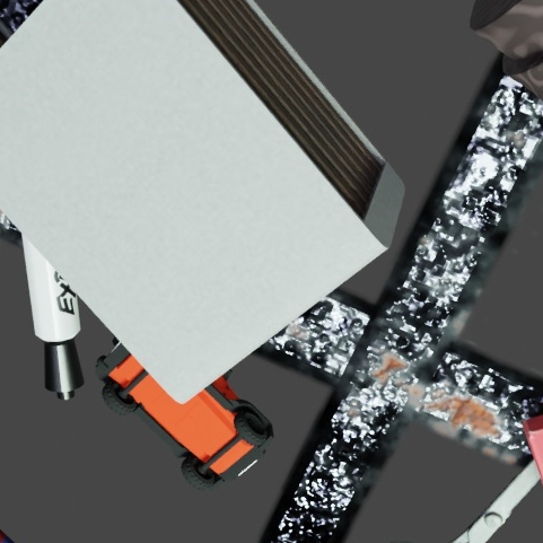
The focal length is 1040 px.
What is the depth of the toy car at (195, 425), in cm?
55.7
